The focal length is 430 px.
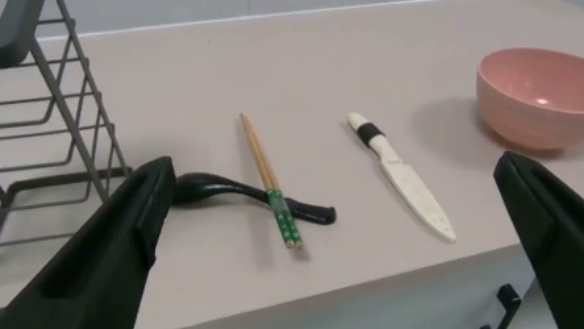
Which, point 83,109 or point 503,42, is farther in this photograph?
point 503,42

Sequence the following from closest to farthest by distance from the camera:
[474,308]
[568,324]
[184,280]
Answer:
1. [568,324]
2. [184,280]
3. [474,308]

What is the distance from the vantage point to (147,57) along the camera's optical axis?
0.68m

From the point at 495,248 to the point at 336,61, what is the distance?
39.0cm

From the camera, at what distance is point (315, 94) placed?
57.8 cm

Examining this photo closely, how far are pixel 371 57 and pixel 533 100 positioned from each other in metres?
0.24

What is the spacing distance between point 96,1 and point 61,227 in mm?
471

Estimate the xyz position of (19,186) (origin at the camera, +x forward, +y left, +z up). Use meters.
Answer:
(0.429, 0.267, -0.022)

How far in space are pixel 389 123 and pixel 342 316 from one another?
0.24m

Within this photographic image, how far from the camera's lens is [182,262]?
355mm

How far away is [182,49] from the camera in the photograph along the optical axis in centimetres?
70.0

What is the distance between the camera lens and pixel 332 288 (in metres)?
0.33

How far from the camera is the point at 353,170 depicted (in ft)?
1.47

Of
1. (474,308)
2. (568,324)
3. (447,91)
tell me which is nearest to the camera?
(568,324)

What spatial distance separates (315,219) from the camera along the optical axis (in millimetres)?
383

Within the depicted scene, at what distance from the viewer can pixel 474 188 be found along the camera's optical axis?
0.42 m

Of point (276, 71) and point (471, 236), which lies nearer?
point (471, 236)

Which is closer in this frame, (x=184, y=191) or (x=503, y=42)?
(x=184, y=191)

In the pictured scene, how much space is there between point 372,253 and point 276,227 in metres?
0.09

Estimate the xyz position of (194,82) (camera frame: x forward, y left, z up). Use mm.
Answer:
(608, 135, 112)

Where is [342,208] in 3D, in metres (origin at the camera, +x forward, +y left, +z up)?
(0.402, -0.047, -0.042)

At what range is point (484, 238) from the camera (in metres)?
0.37

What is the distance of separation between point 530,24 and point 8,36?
0.82 m
